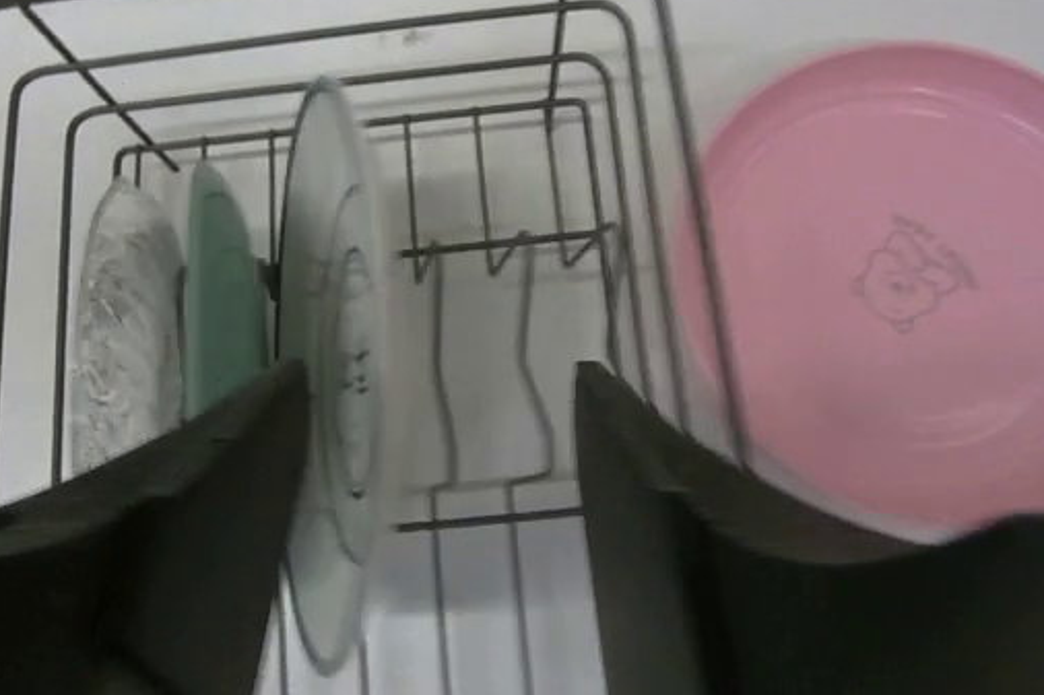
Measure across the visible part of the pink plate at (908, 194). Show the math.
Physical span ≈ 19.7 cm
Opposite edges: (907, 44), (907, 518)
Apparent span = 518 - 44 = 474 px
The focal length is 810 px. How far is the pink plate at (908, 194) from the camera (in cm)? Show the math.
Depth = focal length · physical span / apparent span = 810 · 19.7 / 474 = 33.7 cm
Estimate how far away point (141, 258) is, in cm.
23.2
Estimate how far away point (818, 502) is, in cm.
32.1
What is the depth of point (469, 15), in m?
0.351
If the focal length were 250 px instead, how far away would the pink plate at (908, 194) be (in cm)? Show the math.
Depth = focal length · physical span / apparent span = 250 · 19.7 / 474 = 10.4 cm
